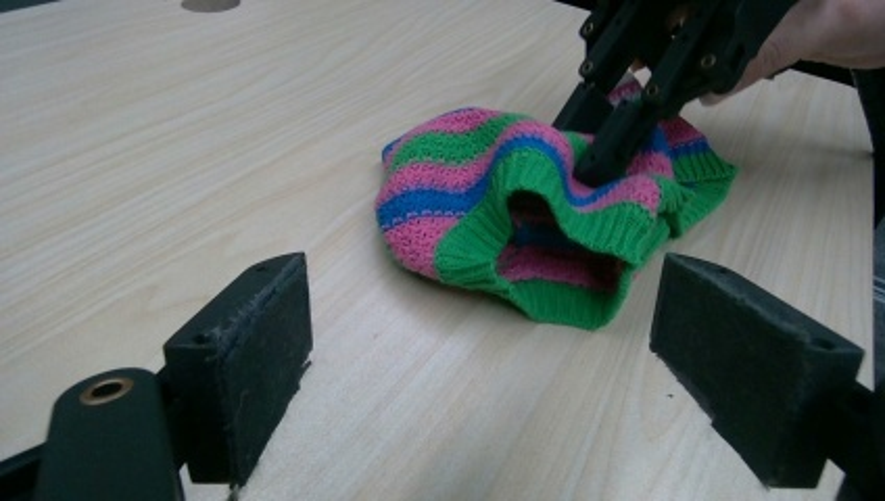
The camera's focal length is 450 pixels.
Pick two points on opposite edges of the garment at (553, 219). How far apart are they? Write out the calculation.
True span ≈ 15.1 cm
Opposite edges: (376, 212), (688, 225)
Span in pixels = √((688 - 376)² + (225 - 212)²) = 312 px
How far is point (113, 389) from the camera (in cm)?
6.3
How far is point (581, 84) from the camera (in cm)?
22.2
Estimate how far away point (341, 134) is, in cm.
27.3
